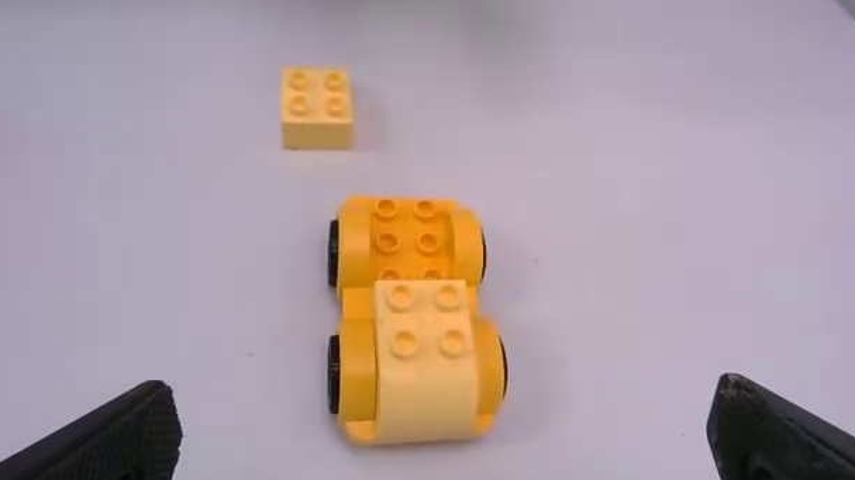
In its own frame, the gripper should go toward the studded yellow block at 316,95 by 5.8 cm left and 0.7 cm up.
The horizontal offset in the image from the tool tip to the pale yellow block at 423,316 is 0.6 cm left.
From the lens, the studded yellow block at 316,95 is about 25.6 cm away.
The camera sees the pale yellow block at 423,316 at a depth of 18.1 cm.
